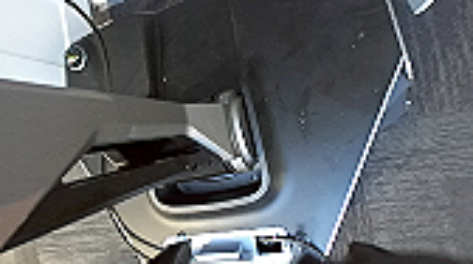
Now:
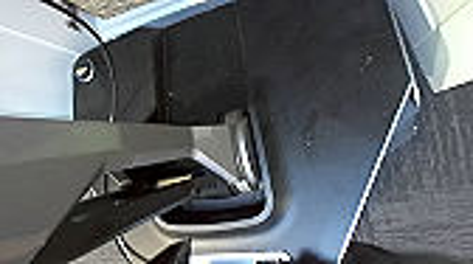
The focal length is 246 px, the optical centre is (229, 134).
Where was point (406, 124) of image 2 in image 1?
[398, 100]
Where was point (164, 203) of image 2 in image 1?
[160, 175]
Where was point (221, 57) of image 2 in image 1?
[213, 40]
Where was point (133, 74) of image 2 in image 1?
[126, 60]
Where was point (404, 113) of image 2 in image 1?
[395, 89]
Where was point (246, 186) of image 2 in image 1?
[240, 163]
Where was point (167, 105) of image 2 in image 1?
[161, 90]
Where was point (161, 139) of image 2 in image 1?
[155, 110]
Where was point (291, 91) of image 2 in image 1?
[284, 70]
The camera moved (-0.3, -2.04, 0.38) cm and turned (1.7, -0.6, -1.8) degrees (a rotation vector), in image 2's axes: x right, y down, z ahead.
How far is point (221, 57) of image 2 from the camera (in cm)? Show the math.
In image 1: (213, 40)
Lens distortion: small
Without the rotation = (213, 40) rotated by (-1.7, 0.6, 1.8) degrees = (219, 48)
Parallax in y = 48 - 57 = -9 px, too small to triangulate
Estimated depth ~ 49.3 cm
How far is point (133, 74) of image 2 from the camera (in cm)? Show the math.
In image 1: (126, 60)
Lens distortion: small
Without the rotation = (126, 60) rotated by (-1.7, 0.6, 1.8) degrees = (132, 65)
Parallax in y = 65 - 74 = -9 px, too small to triangulate
Estimated depth ~ 52.1 cm
